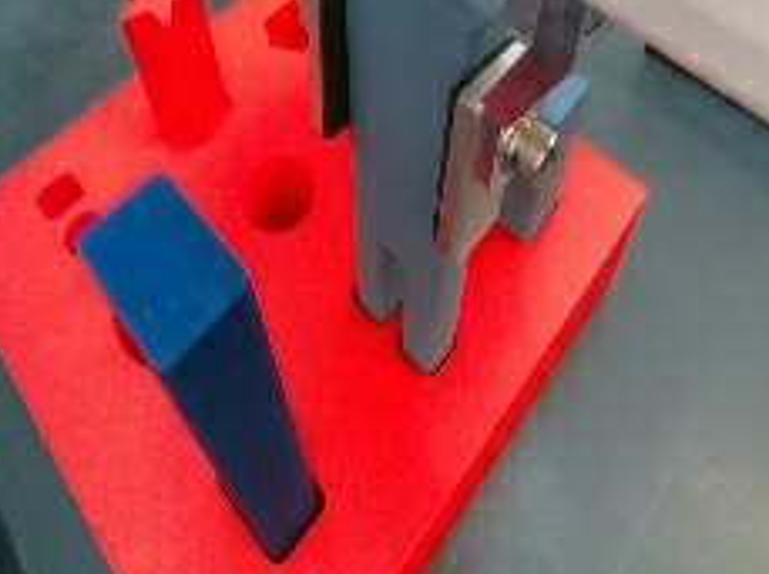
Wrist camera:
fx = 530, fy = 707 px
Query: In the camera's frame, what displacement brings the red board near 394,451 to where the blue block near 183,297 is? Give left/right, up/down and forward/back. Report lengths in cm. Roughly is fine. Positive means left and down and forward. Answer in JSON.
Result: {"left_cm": 4, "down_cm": -4, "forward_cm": -9}
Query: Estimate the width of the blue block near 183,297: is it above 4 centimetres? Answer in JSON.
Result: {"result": false}
